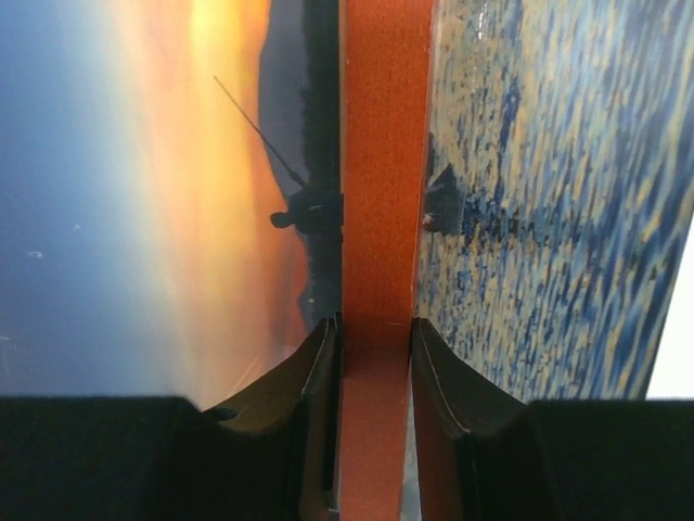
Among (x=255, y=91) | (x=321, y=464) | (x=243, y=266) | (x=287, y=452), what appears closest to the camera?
(x=287, y=452)

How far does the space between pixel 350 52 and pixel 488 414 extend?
88 mm

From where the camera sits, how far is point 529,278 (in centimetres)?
14.0

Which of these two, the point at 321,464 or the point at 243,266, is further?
the point at 243,266

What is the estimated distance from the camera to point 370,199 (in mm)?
124

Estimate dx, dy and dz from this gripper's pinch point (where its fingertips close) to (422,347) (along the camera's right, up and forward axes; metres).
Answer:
(0.008, -0.001, -0.035)

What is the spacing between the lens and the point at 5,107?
0.530 feet

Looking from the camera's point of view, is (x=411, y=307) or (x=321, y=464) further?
(x=411, y=307)

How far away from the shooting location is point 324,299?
159 millimetres

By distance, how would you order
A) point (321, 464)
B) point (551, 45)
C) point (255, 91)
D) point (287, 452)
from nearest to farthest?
point (287, 452), point (321, 464), point (551, 45), point (255, 91)

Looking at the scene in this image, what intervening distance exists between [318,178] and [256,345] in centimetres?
6.6

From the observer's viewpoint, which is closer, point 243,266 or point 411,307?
point 411,307

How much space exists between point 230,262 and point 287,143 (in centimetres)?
4.6

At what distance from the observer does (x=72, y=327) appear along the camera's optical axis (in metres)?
0.19

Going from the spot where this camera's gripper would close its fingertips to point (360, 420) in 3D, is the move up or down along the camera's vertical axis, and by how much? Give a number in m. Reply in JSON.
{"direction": "down", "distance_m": 0.030}

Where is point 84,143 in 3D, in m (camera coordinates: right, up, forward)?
(-0.086, 0.038, 0.160)

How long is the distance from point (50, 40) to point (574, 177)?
16.2 cm

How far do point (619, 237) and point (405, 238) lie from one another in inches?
2.53

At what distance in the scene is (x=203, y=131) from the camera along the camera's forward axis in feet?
0.49

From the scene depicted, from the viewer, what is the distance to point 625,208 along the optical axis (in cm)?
12.7

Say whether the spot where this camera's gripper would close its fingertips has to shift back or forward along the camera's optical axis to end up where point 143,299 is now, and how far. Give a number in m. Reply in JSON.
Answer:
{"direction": "forward", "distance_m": 0.027}

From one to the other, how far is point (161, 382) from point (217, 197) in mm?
82

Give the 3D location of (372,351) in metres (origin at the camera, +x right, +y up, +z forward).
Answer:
(0.008, -0.027, 0.139)

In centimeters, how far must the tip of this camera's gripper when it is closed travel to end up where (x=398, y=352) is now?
1.3

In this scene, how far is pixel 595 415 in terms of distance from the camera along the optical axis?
0.105 feet

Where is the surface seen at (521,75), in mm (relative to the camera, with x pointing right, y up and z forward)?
(47, 50, 122)

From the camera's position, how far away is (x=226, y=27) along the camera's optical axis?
0.446 feet
